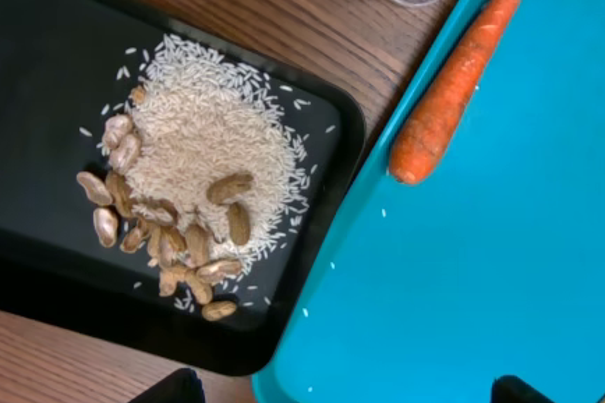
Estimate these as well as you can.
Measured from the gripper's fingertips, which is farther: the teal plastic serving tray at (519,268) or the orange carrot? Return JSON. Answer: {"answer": "teal plastic serving tray"}
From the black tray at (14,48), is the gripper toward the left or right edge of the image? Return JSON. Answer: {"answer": "right"}
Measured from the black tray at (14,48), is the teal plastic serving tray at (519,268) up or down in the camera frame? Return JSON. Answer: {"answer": "down"}
